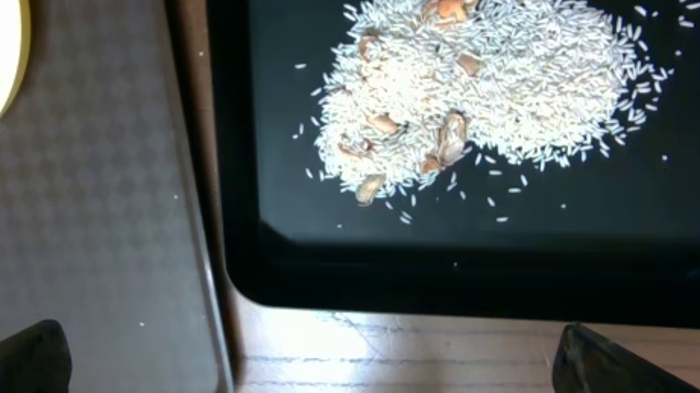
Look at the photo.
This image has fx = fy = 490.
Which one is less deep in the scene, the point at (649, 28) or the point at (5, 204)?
The point at (649, 28) sits closer.

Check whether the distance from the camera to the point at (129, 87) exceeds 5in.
Yep.

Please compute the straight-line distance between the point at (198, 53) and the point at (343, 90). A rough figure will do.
Around 3in, point to point.

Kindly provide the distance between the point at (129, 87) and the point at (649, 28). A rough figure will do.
approx 11in

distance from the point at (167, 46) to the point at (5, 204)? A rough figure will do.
It comes to 6in.

